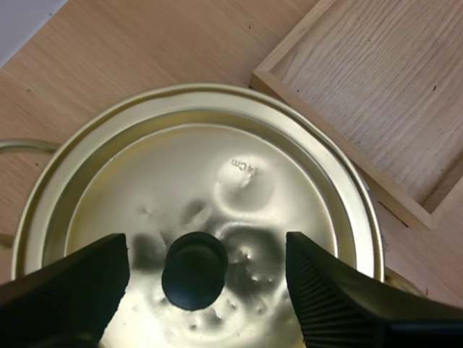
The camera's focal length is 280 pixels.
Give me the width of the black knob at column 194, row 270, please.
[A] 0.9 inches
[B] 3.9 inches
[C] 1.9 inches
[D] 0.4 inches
A
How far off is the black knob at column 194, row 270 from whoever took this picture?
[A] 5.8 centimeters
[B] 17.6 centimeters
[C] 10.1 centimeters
C
